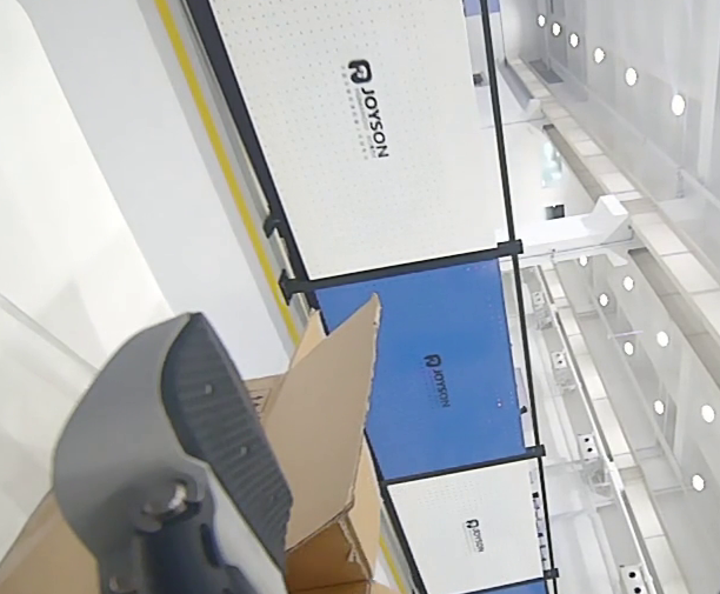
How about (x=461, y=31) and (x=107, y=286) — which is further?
(x=461, y=31)

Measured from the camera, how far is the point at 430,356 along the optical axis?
313.4cm

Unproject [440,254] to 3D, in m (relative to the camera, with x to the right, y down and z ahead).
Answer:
(0.400, -0.212, 2.809)

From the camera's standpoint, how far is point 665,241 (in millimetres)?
7148

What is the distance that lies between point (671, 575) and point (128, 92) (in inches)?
287.71

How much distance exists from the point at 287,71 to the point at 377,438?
211.2 centimetres

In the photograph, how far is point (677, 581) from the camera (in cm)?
601.1

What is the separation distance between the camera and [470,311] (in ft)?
9.716

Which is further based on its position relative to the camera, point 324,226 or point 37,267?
point 324,226

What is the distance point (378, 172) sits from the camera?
8.600 feet

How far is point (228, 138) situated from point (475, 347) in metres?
1.596

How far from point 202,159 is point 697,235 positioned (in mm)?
6781

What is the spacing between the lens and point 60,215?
54.9cm

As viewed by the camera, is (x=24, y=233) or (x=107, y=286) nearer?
(x=24, y=233)

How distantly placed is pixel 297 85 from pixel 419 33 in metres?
0.544

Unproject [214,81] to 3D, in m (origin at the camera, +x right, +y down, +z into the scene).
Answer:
(-0.585, -0.884, 2.538)

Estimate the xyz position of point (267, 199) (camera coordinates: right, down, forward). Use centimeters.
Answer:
(-40.5, -44.0, 273.3)

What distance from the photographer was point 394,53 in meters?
2.358

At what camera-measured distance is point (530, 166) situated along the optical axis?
28.592 ft

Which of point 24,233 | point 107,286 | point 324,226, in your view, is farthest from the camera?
point 324,226

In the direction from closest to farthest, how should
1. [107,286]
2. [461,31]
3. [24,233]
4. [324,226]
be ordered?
[24,233] < [107,286] < [461,31] < [324,226]

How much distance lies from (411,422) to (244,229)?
154.4 cm

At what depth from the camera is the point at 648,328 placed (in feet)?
24.392
